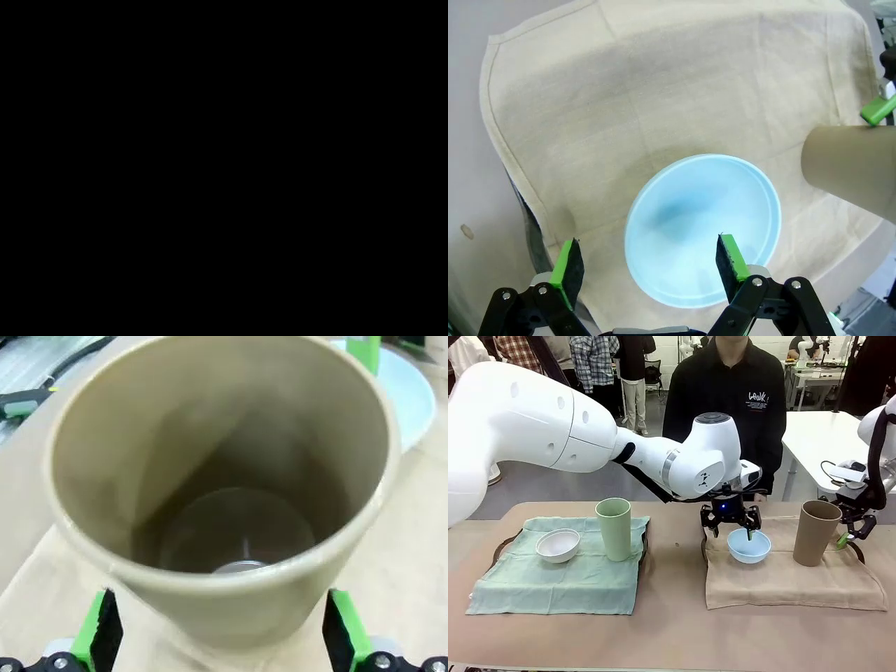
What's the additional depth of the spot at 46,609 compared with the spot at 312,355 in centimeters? 11.4
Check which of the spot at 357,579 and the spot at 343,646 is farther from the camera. spot at 357,579
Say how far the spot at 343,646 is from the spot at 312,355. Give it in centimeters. 9.2
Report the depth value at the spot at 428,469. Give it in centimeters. 26.3
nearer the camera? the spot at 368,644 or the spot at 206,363 spot at 368,644
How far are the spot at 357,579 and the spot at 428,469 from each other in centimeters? 11.3
